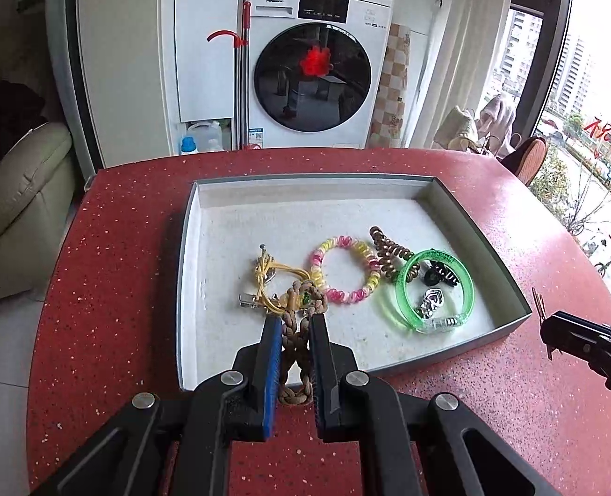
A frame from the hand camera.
Operator: Is it more than 120 millimetres from the camera to the point at <256, 259>? (Y/N)
Robot: Y
Operator: How far does the point at <253, 159> lie from the point of view of this shot? Tell me briefly.
Robot: The camera depth at the point at <253, 159> is 383 millimetres.
Operator: Is the point at <81, 378> farther from the camera than the point at <311, 112>, or is it the other way around? Use a full sentence.
Robot: When the point at <81, 378> and the point at <311, 112> are compared by camera distance, the farther is the point at <311, 112>.
Operator: Need to know the nearer one: the point at <206, 355> or the point at <259, 181>. Use a full sentence.
Robot: Weighing the point at <206, 355> against the point at <259, 181> for camera distance, the nearer is the point at <206, 355>.
Operator: Need depth of the point at <421, 77> from the camera. Use a full sentence.
Robot: Along the camera's viewing axis, the point at <421, 77> is 1272 millimetres out.
